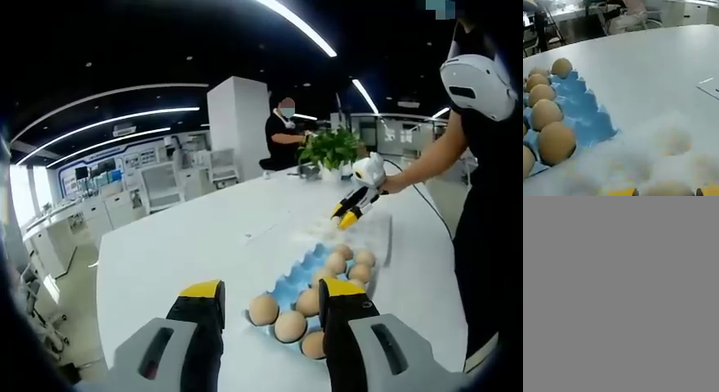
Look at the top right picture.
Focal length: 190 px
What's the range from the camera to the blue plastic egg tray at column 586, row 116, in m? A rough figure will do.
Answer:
~0.23 meters
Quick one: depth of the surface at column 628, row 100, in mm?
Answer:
~295 millimeters
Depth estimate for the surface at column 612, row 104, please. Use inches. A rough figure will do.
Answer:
~11 inches
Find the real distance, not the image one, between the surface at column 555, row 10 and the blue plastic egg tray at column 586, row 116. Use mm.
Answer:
~2573 millimeters
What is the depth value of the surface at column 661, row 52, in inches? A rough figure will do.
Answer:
~19 inches
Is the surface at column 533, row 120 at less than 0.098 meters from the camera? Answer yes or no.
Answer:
No
